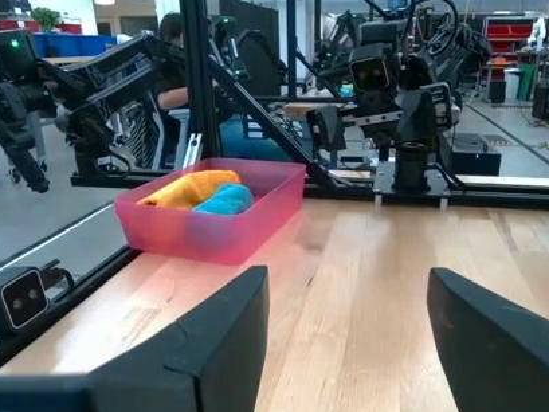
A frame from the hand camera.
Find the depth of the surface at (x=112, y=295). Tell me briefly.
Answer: Somewhere near 18.7 in.
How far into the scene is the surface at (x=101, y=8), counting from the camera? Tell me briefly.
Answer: About 152.2 in.
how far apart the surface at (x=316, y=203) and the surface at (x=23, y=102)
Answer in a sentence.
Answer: The distance is about 21.0 in.
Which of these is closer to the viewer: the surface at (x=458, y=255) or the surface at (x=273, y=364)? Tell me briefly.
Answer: The surface at (x=273, y=364), I think.
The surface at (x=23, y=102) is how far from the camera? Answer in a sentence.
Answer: That's 31.2 in.
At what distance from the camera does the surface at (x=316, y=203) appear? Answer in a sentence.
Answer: I'd estimate 29.2 in.
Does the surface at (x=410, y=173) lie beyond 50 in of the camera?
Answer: No.
